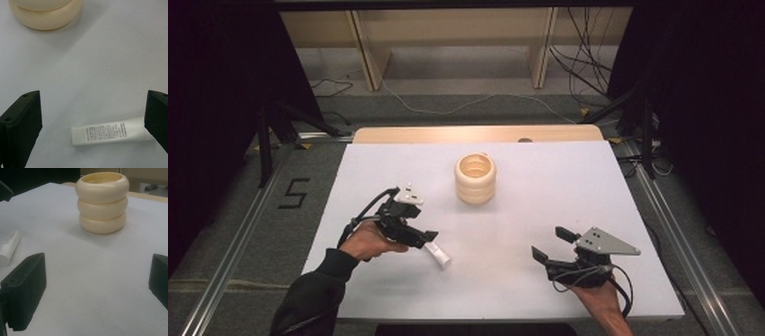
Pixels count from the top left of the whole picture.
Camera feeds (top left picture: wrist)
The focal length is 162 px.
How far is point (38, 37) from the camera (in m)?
0.23
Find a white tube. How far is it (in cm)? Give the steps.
Pixel: (109, 132)
Edges: (111, 122), (113, 142)
Size in the image = √((113 − 111)² + (142 − 122)²) = 20 px
Actual size ≈ 2.0 cm
Distance from the camera = focal length × actual size ÷ size in the image = 162 × 2.0 ÷ 20 = 16.2 cm
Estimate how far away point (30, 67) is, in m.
0.22
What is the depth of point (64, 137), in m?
0.18
